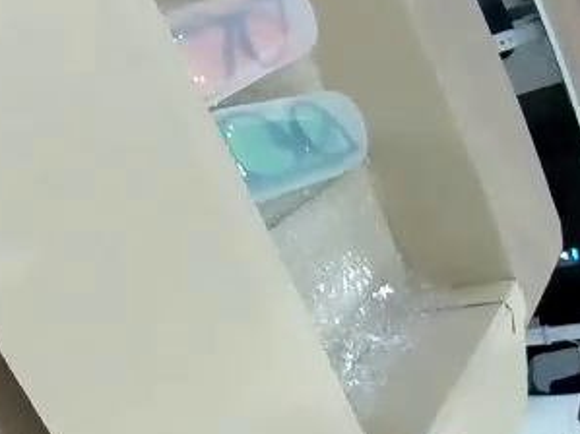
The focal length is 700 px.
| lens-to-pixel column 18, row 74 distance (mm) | 258 |
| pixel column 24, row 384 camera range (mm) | 251 |
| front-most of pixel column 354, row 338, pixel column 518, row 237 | pixel column 354, row 338 |
